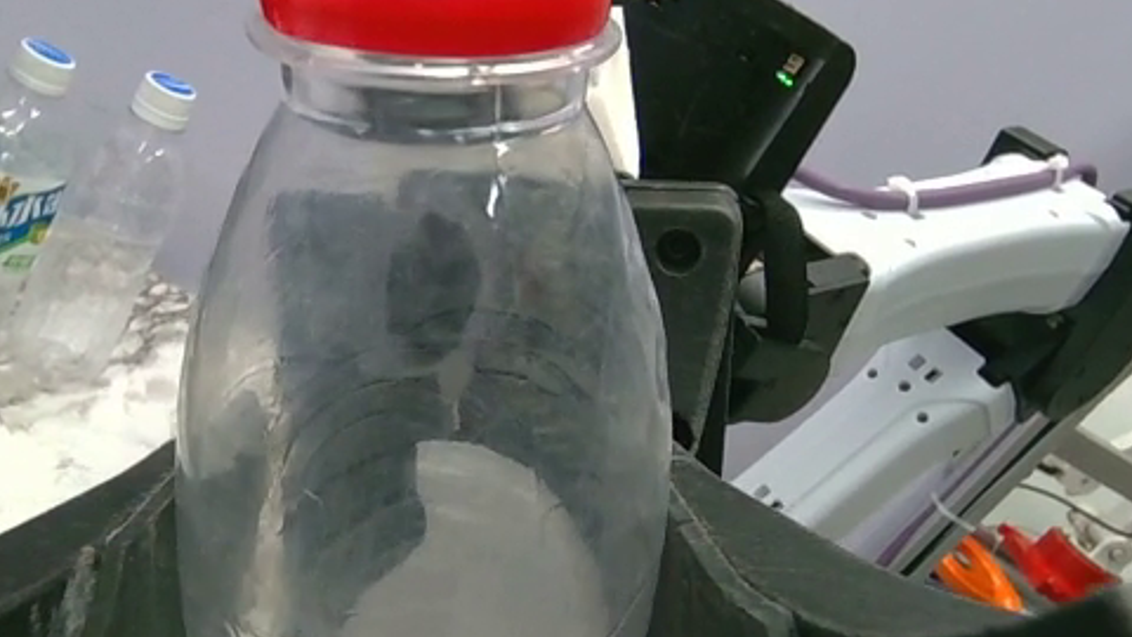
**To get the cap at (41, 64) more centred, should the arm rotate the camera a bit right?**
no

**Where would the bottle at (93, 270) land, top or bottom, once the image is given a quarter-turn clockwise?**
top

